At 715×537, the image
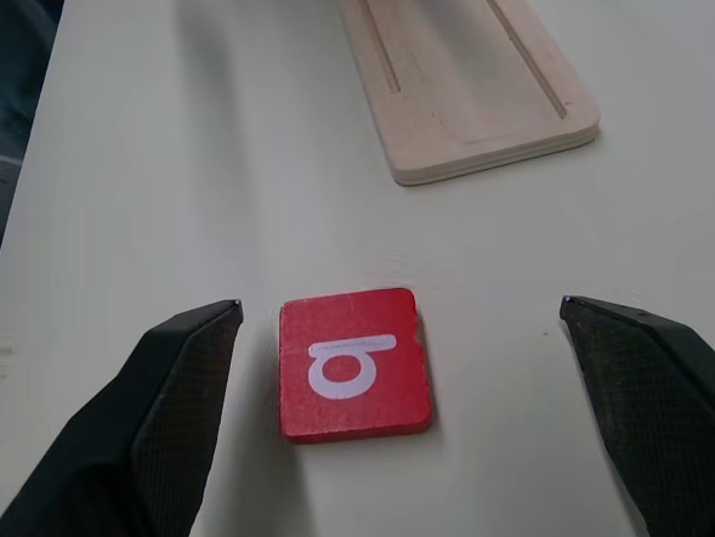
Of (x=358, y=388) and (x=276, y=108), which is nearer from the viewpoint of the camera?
(x=358, y=388)

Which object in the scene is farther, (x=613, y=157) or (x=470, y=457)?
(x=613, y=157)

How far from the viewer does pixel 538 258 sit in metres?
0.123

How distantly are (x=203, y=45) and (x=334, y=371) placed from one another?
0.492ft

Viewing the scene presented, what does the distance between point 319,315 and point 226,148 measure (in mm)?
78

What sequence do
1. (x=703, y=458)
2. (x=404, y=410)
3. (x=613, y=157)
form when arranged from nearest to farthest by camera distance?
(x=703, y=458), (x=404, y=410), (x=613, y=157)

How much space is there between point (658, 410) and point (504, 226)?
0.223 ft

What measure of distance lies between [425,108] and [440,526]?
0.116 meters

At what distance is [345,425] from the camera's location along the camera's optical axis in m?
0.094

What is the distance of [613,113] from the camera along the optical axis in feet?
0.486

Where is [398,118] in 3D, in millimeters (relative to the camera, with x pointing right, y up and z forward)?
(13, 47, 149)

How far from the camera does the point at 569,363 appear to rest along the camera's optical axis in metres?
0.105

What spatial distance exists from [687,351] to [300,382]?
0.223 ft

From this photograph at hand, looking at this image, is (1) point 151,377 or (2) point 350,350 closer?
(1) point 151,377

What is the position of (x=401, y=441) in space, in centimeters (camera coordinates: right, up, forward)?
(0.9, -3.7, 10.1)

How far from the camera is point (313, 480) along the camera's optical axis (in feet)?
0.324

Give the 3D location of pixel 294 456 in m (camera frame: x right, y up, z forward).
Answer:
(-0.013, -0.040, 0.102)

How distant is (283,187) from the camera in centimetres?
14.5

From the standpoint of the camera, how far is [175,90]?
0.174 metres

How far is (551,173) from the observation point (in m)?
0.138

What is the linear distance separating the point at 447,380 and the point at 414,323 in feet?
0.053

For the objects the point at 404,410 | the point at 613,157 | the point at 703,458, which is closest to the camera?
the point at 703,458

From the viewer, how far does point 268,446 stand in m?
0.103
